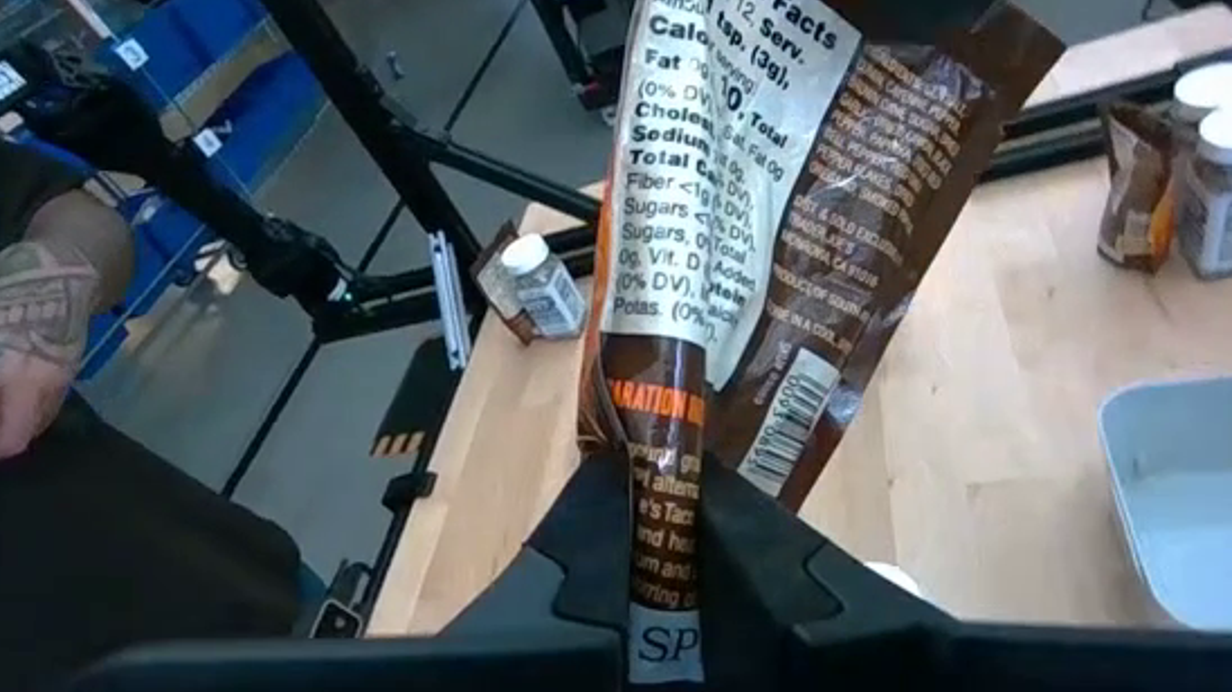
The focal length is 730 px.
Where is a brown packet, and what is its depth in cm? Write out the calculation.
Position in the image: (1138, 223)
Endpoints: (1135, 268), (1138, 106)
Span in pixels = √((1138 − 1135)² + (268 − 106)²) = 162 px
Real span ≈ 11.3 cm
Depth = focal length × real span ÷ span in pixels = 730 × 11.3 ÷ 162 = 50.9 cm
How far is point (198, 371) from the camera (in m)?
2.991
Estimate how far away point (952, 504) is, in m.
0.462
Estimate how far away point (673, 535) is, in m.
0.091
